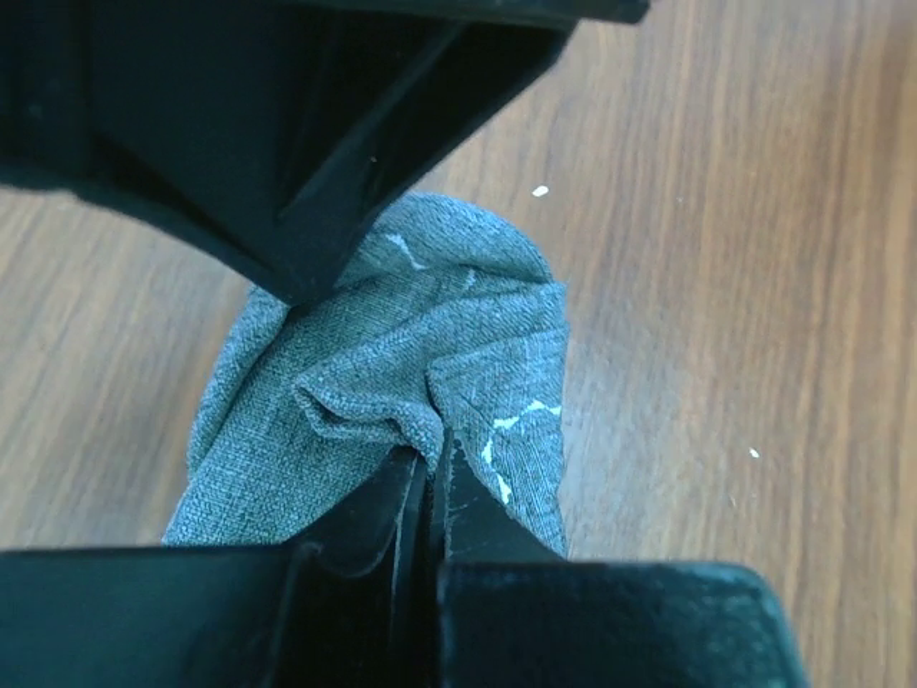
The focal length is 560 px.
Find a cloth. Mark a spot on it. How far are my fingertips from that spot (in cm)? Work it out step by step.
Where the fingertips would meet: at (436, 441), depth ≈ 14.8 cm
Cloth: at (437, 333), depth ≈ 15.6 cm
Forward = object depth - fingertip depth = 15.6 - 14.8 = 0.8 cm
Right of the fingertips ≈ 0.0 cm
Down from the fingertips ≈ -2.9 cm
Straight-line distance = √(forward² + right² + down²) = √(0.8² + 0.0² + (-2.9)²) = 3.0 cm
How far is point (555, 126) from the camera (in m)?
0.199
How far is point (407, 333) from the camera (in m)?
0.155
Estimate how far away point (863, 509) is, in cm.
18.1
